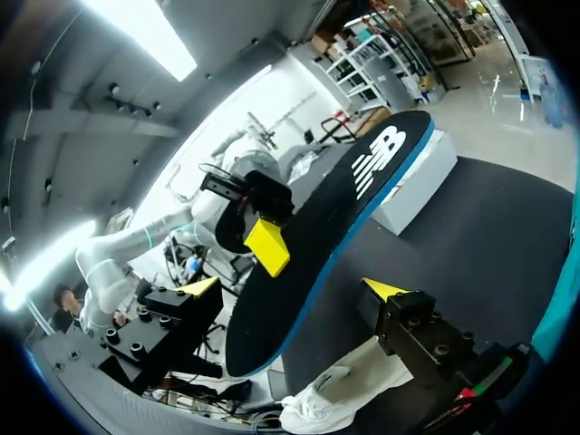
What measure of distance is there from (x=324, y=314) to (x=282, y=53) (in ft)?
18.072

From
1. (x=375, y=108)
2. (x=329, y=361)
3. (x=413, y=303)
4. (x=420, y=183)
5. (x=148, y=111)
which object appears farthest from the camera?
(x=375, y=108)

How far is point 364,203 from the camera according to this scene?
91mm

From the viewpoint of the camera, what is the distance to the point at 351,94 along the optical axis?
13.218 ft

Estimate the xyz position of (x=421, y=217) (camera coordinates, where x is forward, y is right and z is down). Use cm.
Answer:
(37.4, 30.4, 0.8)

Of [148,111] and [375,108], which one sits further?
[375,108]

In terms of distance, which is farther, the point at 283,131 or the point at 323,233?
the point at 283,131

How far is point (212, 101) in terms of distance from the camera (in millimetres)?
3776

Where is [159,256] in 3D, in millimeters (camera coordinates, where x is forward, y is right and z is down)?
(4517, -3807, 1225)

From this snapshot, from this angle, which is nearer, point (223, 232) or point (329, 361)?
point (223, 232)

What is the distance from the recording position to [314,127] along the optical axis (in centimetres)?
435.9

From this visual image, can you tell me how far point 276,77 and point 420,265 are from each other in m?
5.066

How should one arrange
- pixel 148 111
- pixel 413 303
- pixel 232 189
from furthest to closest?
pixel 148 111, pixel 232 189, pixel 413 303

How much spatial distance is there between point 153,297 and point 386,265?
1.354ft

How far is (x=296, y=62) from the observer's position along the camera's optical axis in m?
3.851

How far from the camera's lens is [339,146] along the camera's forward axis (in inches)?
46.54

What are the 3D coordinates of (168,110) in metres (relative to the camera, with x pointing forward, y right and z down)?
(3.090, -2.686, -2.253)

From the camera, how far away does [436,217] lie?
0.337 meters

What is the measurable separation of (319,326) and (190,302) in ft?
1.272

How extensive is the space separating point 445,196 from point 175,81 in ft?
13.884

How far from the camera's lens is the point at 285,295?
0.110 metres

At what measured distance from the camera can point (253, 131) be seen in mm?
1490

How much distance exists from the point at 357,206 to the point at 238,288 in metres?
2.079
